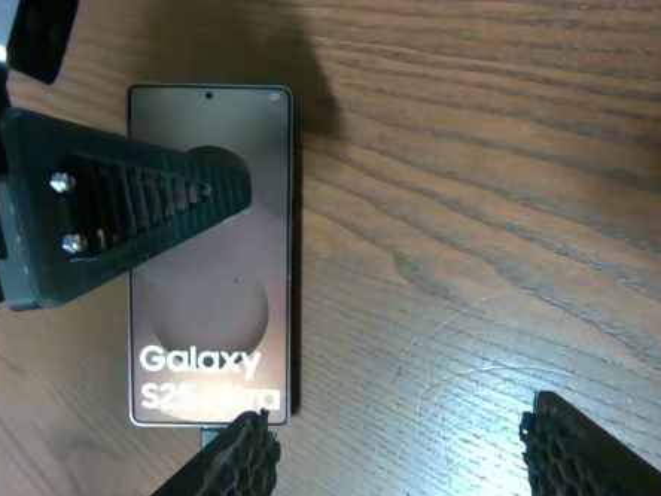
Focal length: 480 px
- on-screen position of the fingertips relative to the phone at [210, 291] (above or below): below
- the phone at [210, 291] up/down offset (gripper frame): down 3.8cm
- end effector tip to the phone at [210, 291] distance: 16.4cm
